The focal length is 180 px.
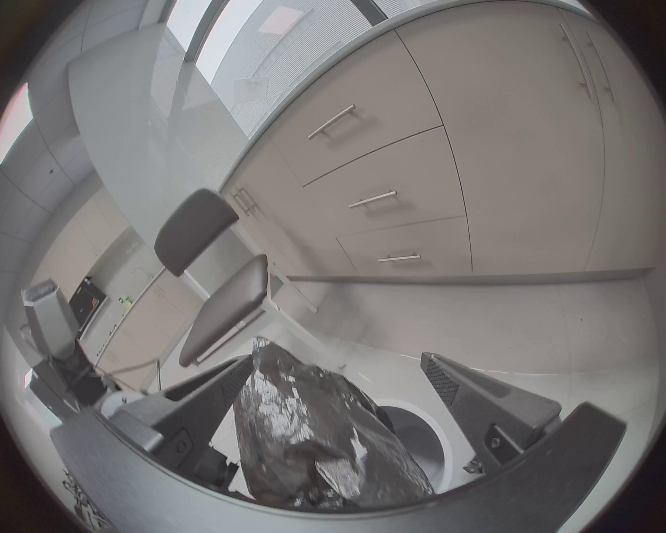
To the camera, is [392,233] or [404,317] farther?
[404,317]

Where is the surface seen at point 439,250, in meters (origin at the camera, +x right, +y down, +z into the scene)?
(0.320, -0.049, 0.493)

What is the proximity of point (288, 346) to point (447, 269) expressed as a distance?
0.802 meters

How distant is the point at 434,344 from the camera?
514mm

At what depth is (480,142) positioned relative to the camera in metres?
0.248

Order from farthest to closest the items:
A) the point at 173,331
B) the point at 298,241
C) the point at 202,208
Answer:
the point at 173,331 → the point at 298,241 → the point at 202,208

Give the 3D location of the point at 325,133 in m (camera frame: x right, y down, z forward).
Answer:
(-0.019, -0.342, 0.397)

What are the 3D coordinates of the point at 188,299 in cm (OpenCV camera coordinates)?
(-190.1, 43.6, 195.2)

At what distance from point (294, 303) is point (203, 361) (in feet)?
2.388

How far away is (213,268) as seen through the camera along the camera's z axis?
1011 mm

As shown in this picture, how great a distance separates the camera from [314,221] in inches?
26.69

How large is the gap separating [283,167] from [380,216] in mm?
360

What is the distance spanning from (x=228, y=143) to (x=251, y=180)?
789 millimetres

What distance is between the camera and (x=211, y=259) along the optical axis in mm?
1005

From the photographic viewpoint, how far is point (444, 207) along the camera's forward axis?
0.395 meters

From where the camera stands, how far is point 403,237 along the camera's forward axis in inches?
20.86

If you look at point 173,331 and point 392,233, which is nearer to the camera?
point 392,233

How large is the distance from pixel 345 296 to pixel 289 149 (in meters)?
0.707

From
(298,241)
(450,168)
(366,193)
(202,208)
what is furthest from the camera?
(298,241)

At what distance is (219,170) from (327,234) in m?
0.984

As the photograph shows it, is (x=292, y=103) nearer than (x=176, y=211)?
Yes

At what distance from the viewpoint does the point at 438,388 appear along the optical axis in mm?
69

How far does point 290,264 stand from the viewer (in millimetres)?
1057
